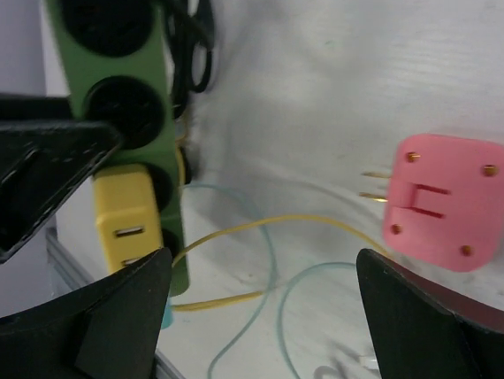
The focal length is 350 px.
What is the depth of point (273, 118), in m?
0.254
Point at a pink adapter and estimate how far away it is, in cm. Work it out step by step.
Location: (451, 189)
Edges: (430, 262), (464, 139)
Size in pixels = sqrt((464 - 430)^2 + (262 - 139)^2) = 128 px
Physical size ≈ 6.4 cm
Depth = focal length * physical size / size in pixels = 350 * 6.4 / 128 = 17.5 cm
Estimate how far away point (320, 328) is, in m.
0.260
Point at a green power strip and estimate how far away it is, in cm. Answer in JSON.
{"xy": [92, 72], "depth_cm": 15.5}
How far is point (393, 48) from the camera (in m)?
0.190
